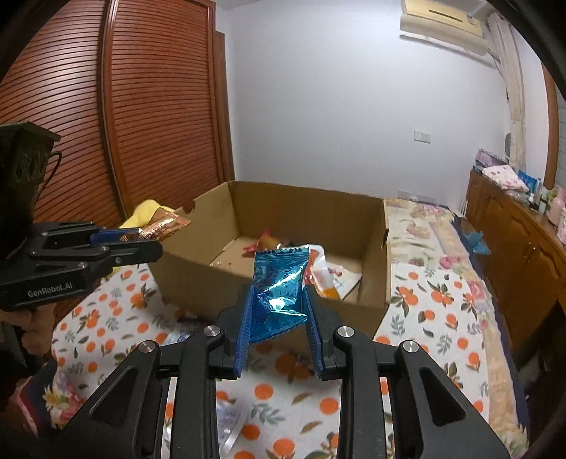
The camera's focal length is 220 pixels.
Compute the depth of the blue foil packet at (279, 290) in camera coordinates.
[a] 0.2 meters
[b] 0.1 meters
b
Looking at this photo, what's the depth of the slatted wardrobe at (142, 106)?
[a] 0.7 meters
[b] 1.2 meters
a
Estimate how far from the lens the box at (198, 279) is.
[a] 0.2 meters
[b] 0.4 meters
a
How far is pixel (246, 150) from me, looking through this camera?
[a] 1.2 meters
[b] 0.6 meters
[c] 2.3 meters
c
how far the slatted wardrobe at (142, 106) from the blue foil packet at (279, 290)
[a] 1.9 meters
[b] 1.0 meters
b
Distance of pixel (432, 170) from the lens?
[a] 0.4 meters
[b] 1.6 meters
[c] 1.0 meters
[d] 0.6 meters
b
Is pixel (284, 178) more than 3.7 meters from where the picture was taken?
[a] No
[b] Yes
a
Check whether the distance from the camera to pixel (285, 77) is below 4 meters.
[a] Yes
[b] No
a
